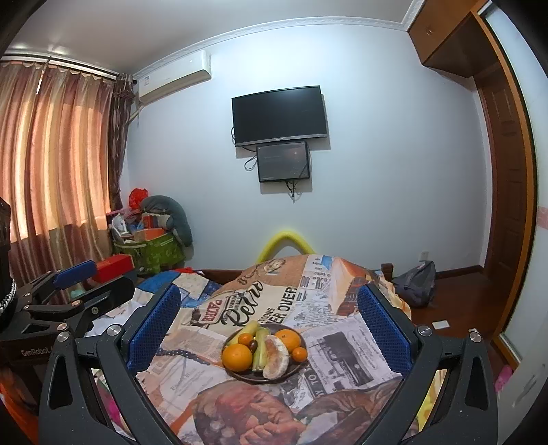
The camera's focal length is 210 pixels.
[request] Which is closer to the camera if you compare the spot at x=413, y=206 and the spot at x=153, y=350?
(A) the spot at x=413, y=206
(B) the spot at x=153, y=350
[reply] (B)
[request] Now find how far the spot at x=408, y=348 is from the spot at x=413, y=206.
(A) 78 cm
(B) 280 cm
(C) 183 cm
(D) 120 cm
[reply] (C)
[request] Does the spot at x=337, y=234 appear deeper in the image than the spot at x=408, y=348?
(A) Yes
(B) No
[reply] (A)
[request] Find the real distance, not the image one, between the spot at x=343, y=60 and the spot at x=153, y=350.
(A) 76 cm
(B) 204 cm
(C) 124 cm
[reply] (B)
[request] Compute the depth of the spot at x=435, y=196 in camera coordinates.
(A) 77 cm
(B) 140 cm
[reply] (B)
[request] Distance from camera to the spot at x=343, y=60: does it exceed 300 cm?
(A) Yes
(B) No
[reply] (B)
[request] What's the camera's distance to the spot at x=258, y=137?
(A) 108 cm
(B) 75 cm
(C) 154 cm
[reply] (C)
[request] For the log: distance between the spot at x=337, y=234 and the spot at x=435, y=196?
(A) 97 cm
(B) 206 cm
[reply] (A)
